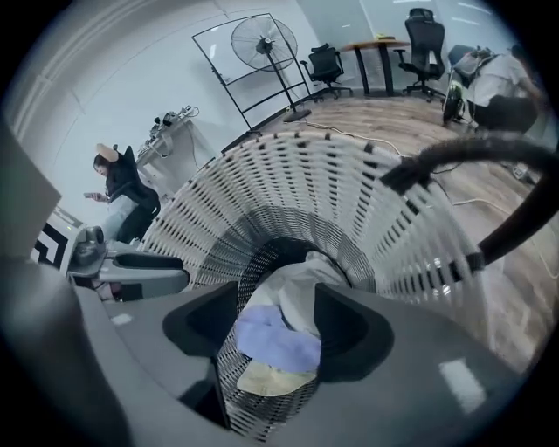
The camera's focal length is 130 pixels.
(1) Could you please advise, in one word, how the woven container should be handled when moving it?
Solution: Gently
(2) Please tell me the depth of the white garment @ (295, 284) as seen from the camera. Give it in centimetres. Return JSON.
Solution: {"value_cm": 25.5}
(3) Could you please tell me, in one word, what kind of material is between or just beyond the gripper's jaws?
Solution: Fabric
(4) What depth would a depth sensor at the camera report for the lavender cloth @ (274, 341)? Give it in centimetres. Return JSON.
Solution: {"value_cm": 19.4}
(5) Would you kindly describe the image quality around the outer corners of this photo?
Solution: The outer corners are darkened and the view is curved, as with a wide-angle lens.
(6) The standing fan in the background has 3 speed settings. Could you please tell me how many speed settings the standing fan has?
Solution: The standing fan has 3 speed settings.
